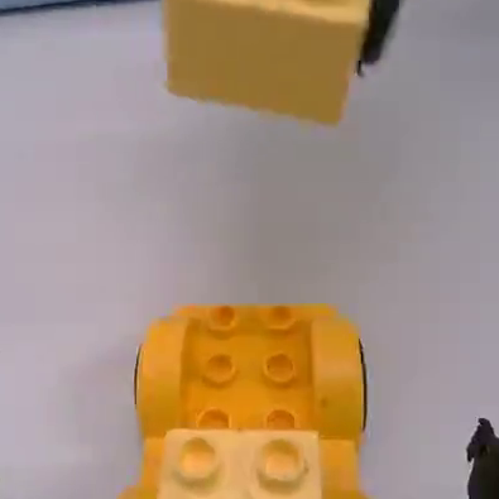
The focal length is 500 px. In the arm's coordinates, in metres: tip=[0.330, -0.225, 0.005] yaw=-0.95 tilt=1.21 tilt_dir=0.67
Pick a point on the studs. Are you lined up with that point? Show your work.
Studs: pixel (219, 366)
Spot straight below the gripper: (232, 471)
Error right in the picture ≈ -0.005 m
Error up in the picture ≈ 0.036 m
Picture right, in the arm's axes = (cos(yaw), sin(yaw)) = (cos(-0.95), sin(-0.95)) = (0.582, -0.813)
Picture up, in the arm's axes = (-sin(yaw), cos(yaw)) = (0.813, 0.582)
Move = error right × picture right + error up × picture up = -0.005 × (0.582, -0.813) + 0.036 × (0.813, 0.582) = (0.026, 0.025) m
Target = tip + move = (0.330, -0.225) + (0.026, 0.025) = (0.356, -0.200) m
Length of the move = √(0.026² + 0.025²) = 0.036 m
Lined up (within 0.02 m)? 0.036 ≥ 0.02, so no
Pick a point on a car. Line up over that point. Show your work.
Car: pixel (334, 377)
Spot straight below the gripper: (232, 471)
Error right in the picture ≈ 0.024 m
Error up in the picture ≈ 0.026 m
Picture right, in the arm's axes = (cos(yaw), sin(yaw)) = (cos(-0.95), sin(-0.95)) = (0.582, -0.813)
Picture up, in the arm's axes = (-sin(yaw), cos(yaw)) = (0.813, 0.582)
Move = error right × picture right + error up × picture up = 0.024 × (0.582, -0.813) + 0.026 × (0.813, 0.582) = (0.035, -0.004) m
Target = tip + move = (0.330, -0.225) + (0.035, -0.004) = (0.365, -0.229) m
Length of the move = √(0.035² + (-0.004)²) = 0.035 m
Lined up before the move (within 0.02 m)? 0.035 ≥ 0.02, so no
